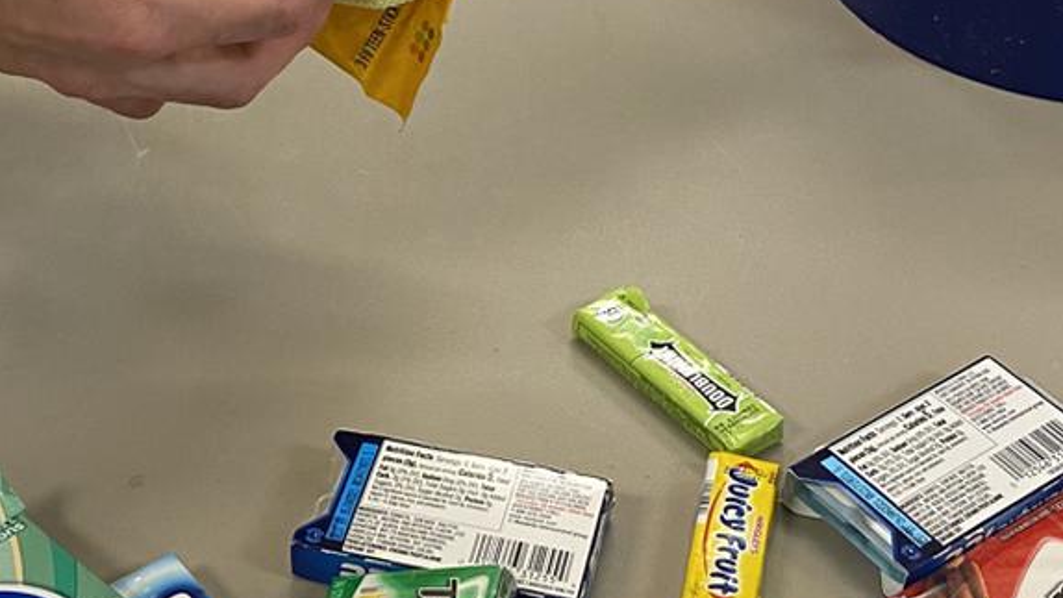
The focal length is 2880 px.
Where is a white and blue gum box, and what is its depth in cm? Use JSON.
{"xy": [947, 469], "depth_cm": 80.6}
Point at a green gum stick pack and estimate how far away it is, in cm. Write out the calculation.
Location: (676, 374)
Edge pixels: (586, 306), (769, 447)
Apparent size = sqrt((769 - 586)**2 + (447 - 306)**2) = 231 px
True size ~ 6.8 cm
Distance from the camera = focal length * true size / apparent size = 2880 * 6.8 / 231 = 84.8 cm
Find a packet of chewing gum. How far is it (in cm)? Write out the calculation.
Location: (462, 523)
Edge pixels: (325, 504), (599, 545)
Apparent size = sqrt((599 - 325)**2 + (545 - 504)**2) = 277 px
True size ~ 7.7 cm
Distance from the camera = focal length * true size / apparent size = 2880 * 7.7 / 277 = 80.1 cm
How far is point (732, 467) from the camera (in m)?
0.817
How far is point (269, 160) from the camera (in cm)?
94.7
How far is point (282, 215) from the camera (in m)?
0.924
